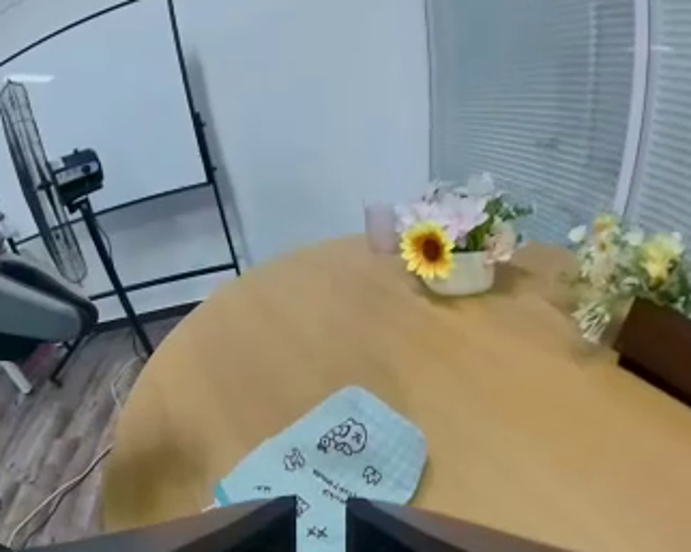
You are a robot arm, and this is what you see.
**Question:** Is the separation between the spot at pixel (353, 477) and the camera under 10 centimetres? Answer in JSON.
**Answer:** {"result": false}

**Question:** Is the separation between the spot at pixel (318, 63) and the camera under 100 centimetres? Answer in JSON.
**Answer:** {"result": false}

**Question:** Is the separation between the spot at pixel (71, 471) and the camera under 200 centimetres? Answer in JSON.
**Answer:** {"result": true}

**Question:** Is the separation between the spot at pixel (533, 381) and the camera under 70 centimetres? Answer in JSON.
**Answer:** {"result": true}

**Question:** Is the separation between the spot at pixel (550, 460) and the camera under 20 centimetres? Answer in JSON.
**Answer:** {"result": false}

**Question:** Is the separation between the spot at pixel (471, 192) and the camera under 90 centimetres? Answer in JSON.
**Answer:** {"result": true}

